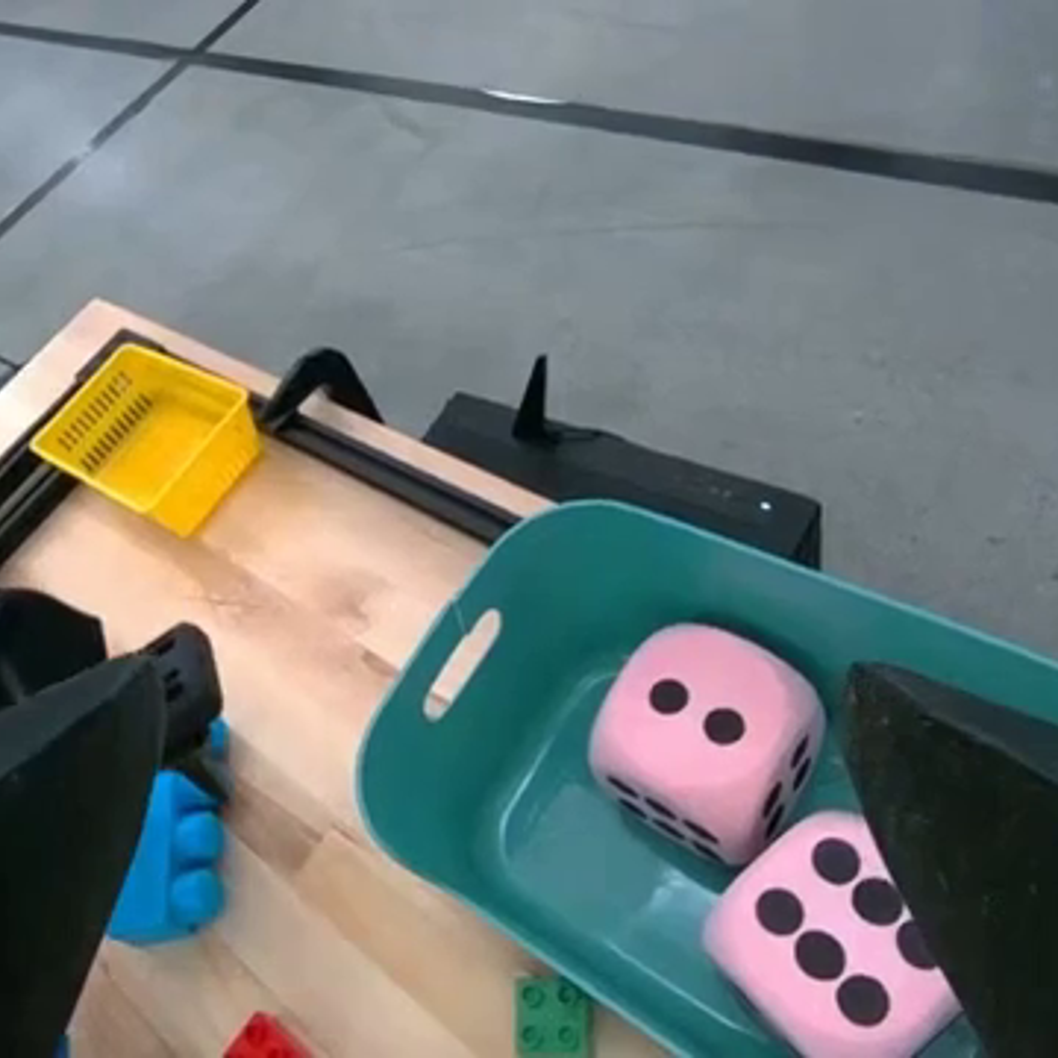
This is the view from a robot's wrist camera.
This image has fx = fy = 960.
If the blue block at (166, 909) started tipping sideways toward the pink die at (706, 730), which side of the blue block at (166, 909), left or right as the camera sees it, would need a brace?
right

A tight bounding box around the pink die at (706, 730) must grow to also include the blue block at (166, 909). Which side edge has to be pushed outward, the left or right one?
left

